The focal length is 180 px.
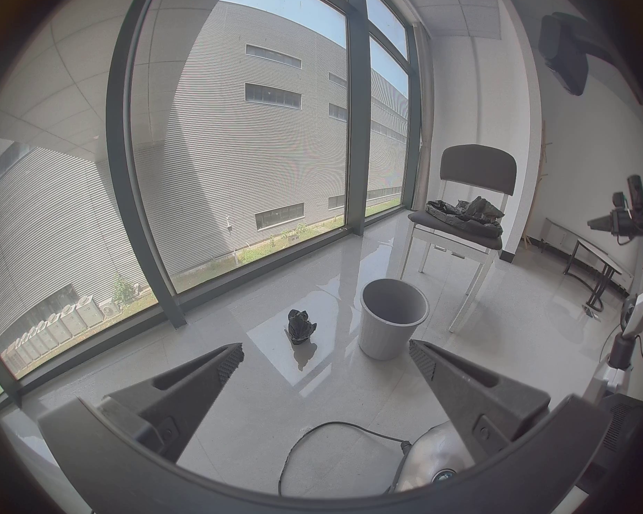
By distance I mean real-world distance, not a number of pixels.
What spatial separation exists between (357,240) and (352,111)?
1002 millimetres

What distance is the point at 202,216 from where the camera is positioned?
747mm

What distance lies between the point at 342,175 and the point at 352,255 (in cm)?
64.0

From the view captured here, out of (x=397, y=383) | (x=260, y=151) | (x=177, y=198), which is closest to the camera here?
(x=397, y=383)

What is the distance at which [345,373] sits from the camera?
20.89 inches

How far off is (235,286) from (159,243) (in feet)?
1.419

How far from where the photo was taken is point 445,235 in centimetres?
59.9

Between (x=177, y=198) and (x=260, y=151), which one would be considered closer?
(x=177, y=198)

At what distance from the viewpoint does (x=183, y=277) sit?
76.4 cm

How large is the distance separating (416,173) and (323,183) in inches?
66.10

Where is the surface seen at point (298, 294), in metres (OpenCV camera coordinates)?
(-0.113, 0.186, 0.875)

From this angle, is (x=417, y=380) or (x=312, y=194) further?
(x=312, y=194)

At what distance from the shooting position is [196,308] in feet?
2.498

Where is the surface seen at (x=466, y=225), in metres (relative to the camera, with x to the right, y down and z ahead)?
(0.491, -0.106, 0.501)

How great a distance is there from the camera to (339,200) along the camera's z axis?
1410 millimetres

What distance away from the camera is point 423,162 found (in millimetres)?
2051

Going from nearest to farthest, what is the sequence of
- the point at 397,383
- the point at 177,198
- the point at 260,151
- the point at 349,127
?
1. the point at 397,383
2. the point at 177,198
3. the point at 260,151
4. the point at 349,127

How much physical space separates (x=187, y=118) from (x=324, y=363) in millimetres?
1110

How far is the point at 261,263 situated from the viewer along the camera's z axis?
1.019 meters

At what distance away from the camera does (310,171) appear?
1.102 meters

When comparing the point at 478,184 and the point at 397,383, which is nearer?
the point at 397,383

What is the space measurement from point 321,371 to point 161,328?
2.487 ft

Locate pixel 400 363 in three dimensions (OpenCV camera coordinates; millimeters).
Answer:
(282, 379, 550)
